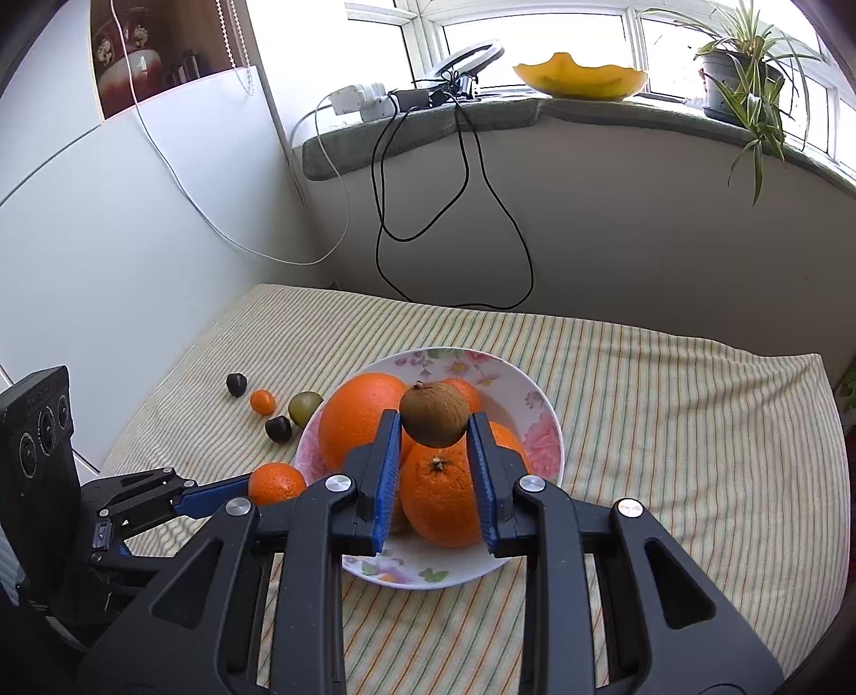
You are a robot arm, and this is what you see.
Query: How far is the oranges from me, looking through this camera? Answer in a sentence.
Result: By my estimate, the oranges are 141 millimetres from the camera.
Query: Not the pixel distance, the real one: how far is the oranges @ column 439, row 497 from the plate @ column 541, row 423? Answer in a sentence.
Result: The distance from the oranges to the plate is 88 millimetres.
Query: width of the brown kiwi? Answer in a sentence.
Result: The span of the brown kiwi from edge to edge is 26 millimetres.
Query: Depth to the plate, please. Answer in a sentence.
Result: The image puts the plate at a depth of 195 millimetres.
